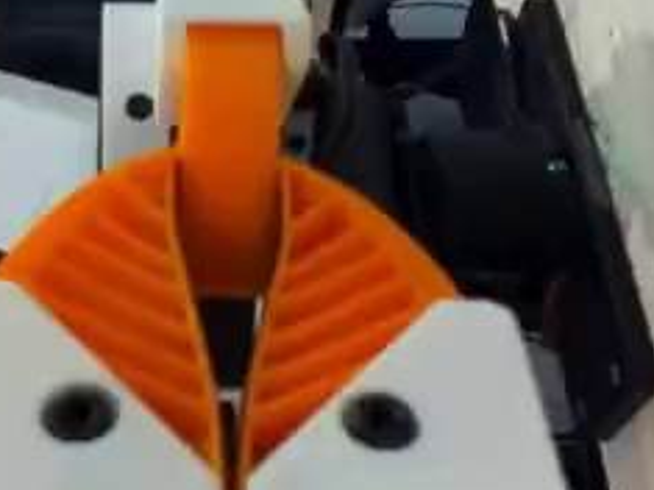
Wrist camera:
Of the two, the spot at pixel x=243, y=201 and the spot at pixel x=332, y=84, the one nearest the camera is the spot at pixel x=243, y=201.
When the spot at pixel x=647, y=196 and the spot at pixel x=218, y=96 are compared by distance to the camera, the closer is the spot at pixel x=218, y=96.
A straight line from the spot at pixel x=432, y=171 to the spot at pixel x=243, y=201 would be 11.4 in long.
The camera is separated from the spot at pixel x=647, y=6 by 15.9 in.
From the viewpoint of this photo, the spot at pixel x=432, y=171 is 17.5 in away.
